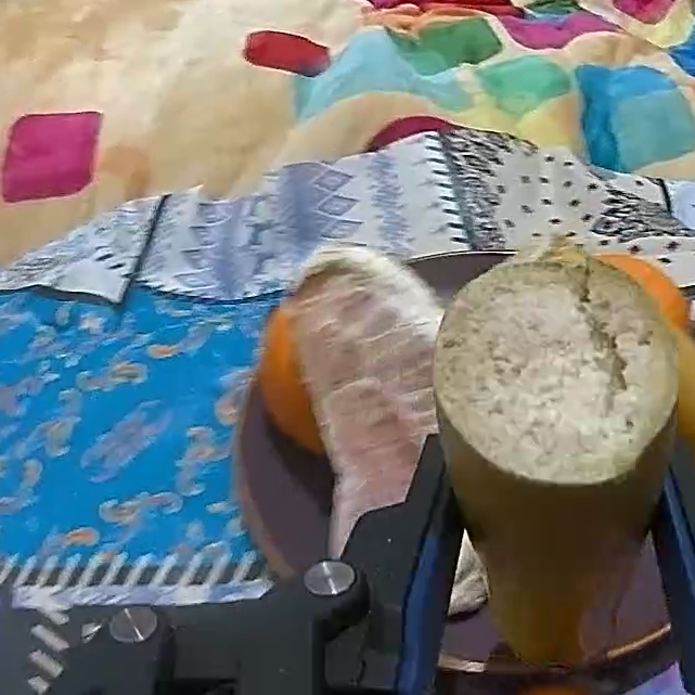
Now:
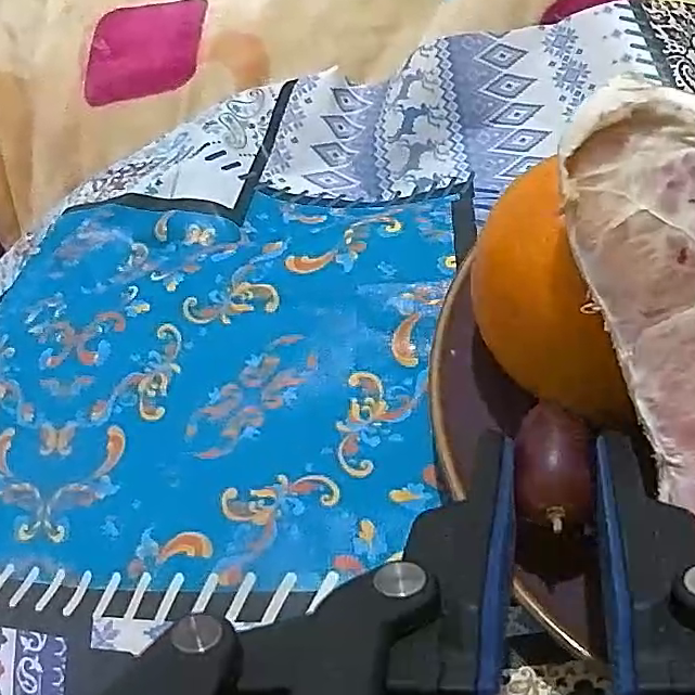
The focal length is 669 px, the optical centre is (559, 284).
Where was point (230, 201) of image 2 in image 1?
[115, 295]
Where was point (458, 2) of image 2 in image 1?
[306, 127]
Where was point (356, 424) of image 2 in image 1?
[191, 461]
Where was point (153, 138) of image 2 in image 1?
[56, 236]
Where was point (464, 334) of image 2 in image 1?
[258, 410]
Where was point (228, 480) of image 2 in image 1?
[109, 495]
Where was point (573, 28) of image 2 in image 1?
[390, 156]
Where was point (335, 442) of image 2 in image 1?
[178, 472]
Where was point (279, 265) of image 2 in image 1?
[146, 350]
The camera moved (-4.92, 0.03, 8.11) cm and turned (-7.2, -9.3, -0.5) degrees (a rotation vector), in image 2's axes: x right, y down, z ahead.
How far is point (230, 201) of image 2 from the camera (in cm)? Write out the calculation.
Same point in image 1: (115, 295)
Lens distortion: too large to triangulate
Estimated depth ≈ 29.5 cm
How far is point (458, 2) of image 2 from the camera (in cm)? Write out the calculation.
Same point in image 1: (306, 127)
Lens distortion: too large to triangulate
Estimated depth ≈ 36.8 cm
